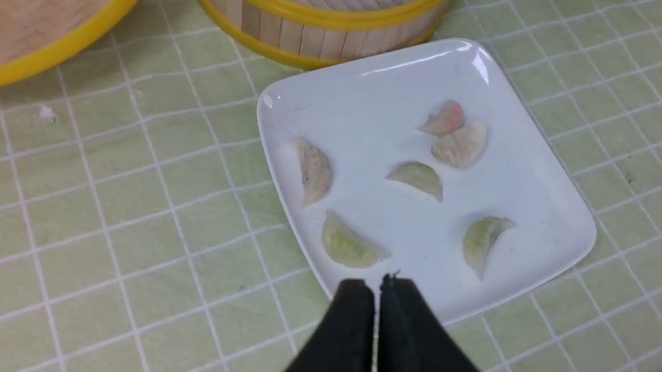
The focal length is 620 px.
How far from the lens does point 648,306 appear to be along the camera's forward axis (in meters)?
0.502

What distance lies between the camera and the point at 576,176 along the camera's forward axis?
0.548 m

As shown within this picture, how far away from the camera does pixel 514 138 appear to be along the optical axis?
54.5cm

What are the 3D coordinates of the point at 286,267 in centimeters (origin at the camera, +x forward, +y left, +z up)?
(46.6, 3.3, -6.1)

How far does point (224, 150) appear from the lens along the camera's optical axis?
1.649 feet

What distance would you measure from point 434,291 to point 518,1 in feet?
1.100

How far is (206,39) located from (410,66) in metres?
0.182

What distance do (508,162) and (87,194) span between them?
34.0cm

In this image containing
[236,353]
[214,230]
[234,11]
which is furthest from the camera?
[234,11]

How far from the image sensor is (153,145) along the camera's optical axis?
0.496m

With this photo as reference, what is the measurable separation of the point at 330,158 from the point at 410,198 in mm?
74

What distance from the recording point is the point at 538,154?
0.533 m

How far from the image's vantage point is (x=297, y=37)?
51.9cm

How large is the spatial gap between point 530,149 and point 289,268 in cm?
23.7

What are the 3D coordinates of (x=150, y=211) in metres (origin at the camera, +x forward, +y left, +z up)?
(0.472, 0.134, -0.019)

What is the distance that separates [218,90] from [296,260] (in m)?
0.163

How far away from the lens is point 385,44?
1.772 ft

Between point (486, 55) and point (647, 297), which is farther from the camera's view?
point (486, 55)

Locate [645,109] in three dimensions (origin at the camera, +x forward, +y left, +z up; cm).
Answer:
(59.4, -30.8, 7.5)

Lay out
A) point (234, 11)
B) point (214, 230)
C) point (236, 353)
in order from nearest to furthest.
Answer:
point (236, 353), point (214, 230), point (234, 11)

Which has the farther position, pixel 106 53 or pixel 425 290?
pixel 106 53

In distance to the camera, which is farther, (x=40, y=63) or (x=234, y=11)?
(x=234, y=11)

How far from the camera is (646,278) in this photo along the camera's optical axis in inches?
20.20
